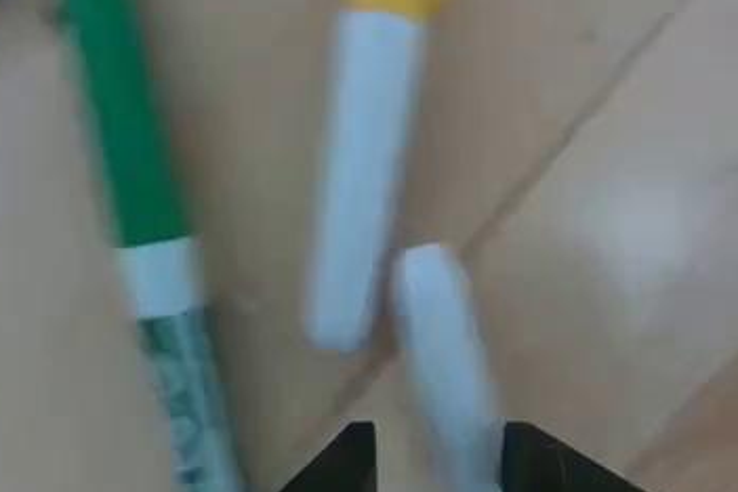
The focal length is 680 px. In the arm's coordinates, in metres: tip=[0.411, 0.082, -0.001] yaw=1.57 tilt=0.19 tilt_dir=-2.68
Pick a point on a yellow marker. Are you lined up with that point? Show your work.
Yellow marker: pixel (451, 451)
Where the gripper would land: (439, 433)
Error right in the picture ≈ 0.002 m
Error up in the picture ≈ -0.003 m
Picture right, in the arm's axes = (cos(yaw), sin(yaw)) = (cos(1.57), sin(1.57)) = (0.001, 1.000)
Picture up, in the arm's axes = (-sin(yaw), cos(yaw)) = (-1.000, 0.001)
Move = error right × picture right + error up × picture up = 0.002 × (0.001, 1.000) + (-0.003) × (-1.000, 0.001) = (0.003, 0.002) m
Target = tip + move = (0.411, 0.082) + (0.003, 0.002) = (0.414, 0.084) m
Length of the move = √(0.003² + 0.002²) = 0.004 m
Lined up (within 0.02 m)? 0.004 < 0.02, so yes
